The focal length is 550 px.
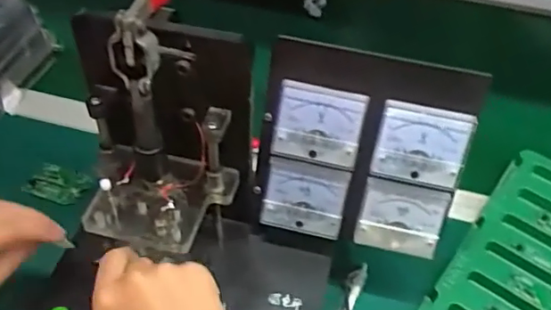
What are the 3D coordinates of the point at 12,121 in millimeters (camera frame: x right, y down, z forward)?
(-303, -38, 636)

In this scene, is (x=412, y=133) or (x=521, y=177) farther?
(x=521, y=177)

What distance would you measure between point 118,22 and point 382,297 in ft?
1.08

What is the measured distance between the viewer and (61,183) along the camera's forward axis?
57.3 centimetres

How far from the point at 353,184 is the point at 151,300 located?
180 mm

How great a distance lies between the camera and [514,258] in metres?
0.52

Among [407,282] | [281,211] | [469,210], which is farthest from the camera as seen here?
[469,210]

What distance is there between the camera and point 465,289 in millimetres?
493

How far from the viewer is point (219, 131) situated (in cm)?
37.8

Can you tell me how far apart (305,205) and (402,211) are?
0.249 feet

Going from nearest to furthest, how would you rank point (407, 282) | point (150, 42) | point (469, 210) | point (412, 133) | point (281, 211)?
1. point (150, 42)
2. point (412, 133)
3. point (281, 211)
4. point (407, 282)
5. point (469, 210)

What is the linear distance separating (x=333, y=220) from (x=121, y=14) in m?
0.22

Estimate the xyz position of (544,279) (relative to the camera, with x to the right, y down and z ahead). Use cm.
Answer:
(24.8, 11.5, 51.1)

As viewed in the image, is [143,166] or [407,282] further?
[407,282]

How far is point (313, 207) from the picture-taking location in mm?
441

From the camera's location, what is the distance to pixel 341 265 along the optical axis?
0.51 meters

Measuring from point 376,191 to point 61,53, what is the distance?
0.49 meters

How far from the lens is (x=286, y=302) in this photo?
43.7cm

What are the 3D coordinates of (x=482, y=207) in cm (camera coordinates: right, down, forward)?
(21.5, 5.4, 57.4)

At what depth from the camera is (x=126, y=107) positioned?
0.41 meters

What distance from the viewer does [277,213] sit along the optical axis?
0.44m

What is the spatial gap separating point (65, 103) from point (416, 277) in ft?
1.47

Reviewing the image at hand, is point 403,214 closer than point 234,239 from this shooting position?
Yes
